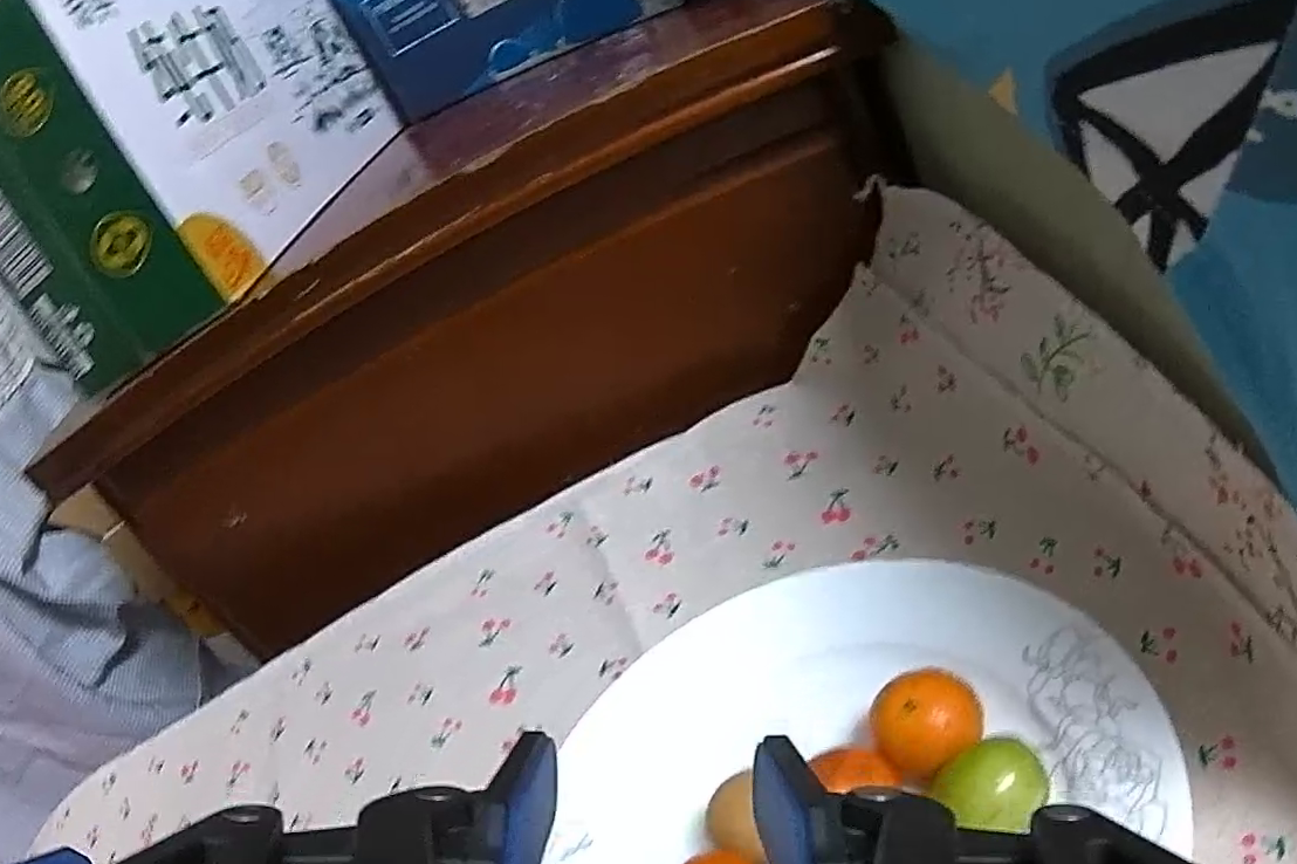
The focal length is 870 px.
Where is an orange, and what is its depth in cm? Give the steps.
Position in the image: (930, 724)
Opposite edges: (877, 756), (968, 684)
Apparent size = sqrt((968 - 877)**2 + (756 - 684)**2) = 116 px
Real size ~ 3.3 cm
Depth = focal length * real size / apparent size = 870 * 3.3 / 116 = 24.8 cm
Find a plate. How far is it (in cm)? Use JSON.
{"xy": [660, 700], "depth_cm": 30.3}
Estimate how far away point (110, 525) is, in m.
0.616
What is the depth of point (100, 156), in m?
0.305
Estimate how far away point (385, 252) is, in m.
0.353
